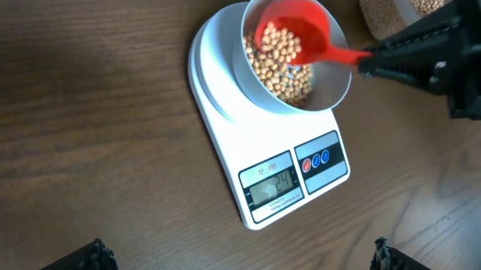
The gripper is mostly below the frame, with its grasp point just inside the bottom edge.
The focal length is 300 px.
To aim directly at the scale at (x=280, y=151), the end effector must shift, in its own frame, down.
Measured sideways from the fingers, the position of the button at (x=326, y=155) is 9 cm right.
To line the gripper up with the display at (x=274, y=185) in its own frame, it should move 3 cm right and 9 cm down.
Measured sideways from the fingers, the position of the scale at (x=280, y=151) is 4 cm right.
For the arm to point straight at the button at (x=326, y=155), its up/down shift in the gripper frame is 8 cm down.
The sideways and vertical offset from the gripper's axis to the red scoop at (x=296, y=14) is 4 cm right and 7 cm up.
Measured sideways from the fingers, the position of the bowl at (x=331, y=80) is 9 cm right.
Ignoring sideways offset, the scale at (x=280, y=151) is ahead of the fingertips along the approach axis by 21 cm.
